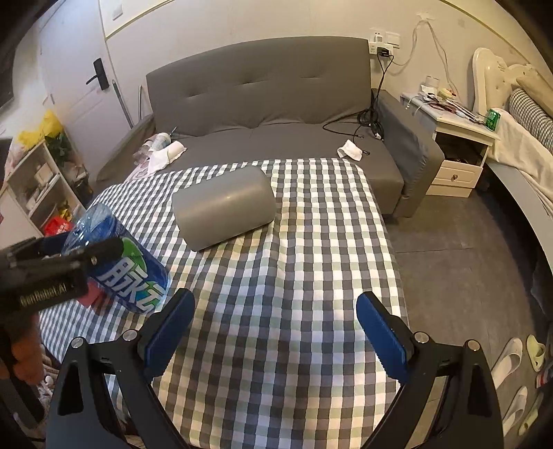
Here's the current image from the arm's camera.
**Question:** Relative to the blue container located at <135, 279>, where is the grey cylinder cushion located at <229, 204> along the camera's left/right, up/down and forward/back axes? Measure in m.
**Answer:** right by 0.081, up by 0.070, forward by 0.045

**Question:** Is the width of the grey cylinder cushion located at <229, 204> too great for fingers that open to 0.2 meters? Reply YES or NO.
**Answer:** NO.

